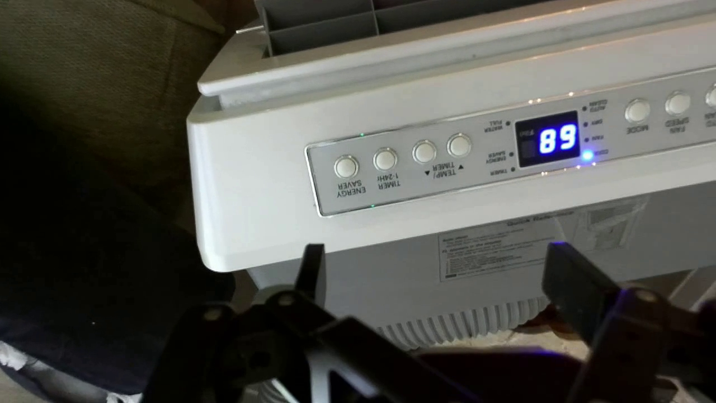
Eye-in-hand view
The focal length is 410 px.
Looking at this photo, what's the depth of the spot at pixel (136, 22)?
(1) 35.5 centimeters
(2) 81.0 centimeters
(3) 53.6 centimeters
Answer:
1
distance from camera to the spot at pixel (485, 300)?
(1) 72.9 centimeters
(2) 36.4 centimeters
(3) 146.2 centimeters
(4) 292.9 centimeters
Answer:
2
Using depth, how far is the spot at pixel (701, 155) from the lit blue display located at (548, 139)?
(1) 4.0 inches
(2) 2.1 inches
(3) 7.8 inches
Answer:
1
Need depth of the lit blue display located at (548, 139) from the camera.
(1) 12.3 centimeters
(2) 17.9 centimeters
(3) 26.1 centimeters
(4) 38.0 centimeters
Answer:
3
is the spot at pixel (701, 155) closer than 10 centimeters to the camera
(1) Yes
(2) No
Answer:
2
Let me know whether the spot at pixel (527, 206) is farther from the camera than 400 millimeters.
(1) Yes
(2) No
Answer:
2
